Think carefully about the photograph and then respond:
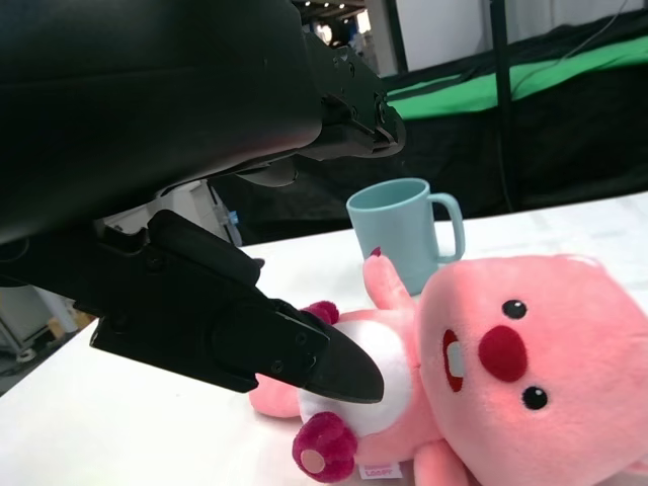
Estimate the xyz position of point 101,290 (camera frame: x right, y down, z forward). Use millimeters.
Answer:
(-47, 10, 83)

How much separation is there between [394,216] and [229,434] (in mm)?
213

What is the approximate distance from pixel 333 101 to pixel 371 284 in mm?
145

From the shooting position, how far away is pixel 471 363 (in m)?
0.16

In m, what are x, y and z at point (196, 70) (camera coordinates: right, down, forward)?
(-0.021, -0.028, 0.064)

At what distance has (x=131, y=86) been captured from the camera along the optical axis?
0.187ft

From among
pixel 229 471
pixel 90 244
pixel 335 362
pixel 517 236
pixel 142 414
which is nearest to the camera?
pixel 90 244

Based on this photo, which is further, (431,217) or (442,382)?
(431,217)

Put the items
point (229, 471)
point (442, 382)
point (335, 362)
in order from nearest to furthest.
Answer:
1. point (335, 362)
2. point (442, 382)
3. point (229, 471)

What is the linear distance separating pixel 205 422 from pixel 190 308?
24.6 cm

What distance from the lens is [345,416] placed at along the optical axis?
185 mm

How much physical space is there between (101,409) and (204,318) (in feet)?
1.09

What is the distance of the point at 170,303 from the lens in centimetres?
9.1

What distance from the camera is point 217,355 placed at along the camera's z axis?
96mm

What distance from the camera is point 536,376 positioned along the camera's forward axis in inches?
5.69

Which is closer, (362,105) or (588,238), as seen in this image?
(362,105)

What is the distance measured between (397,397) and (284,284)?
0.31 metres

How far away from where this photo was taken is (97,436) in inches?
12.49

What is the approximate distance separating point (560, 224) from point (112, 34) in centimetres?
46.1

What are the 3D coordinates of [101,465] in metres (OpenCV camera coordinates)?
(-0.165, 0.161, 0.288)

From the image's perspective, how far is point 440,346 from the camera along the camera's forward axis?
0.17 meters

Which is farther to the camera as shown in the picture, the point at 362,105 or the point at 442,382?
the point at 442,382

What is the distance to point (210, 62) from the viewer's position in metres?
0.07
